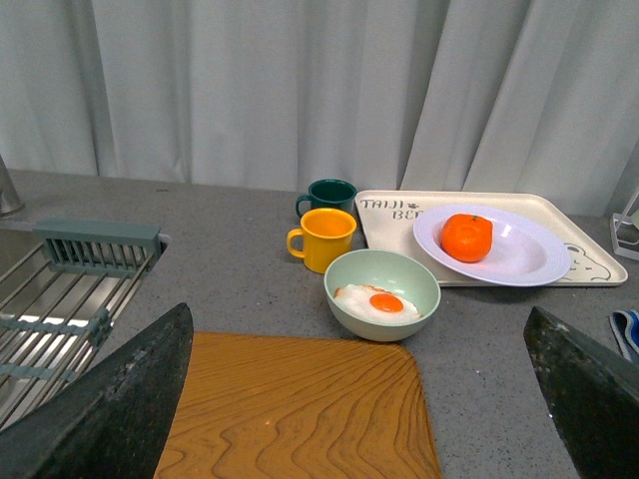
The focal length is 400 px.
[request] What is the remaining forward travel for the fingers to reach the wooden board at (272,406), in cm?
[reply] Around 16.7 centimetres to go.
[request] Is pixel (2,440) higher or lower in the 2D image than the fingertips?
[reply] Pixel (2,440) is lower in the 2D image.
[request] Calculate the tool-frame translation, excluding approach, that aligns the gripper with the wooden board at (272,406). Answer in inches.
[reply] You'd move 2.1 inches to the left and 9.8 inches down.
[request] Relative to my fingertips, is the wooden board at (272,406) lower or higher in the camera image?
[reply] In the camera image, the wooden board at (272,406) appears lower than the fingertips.
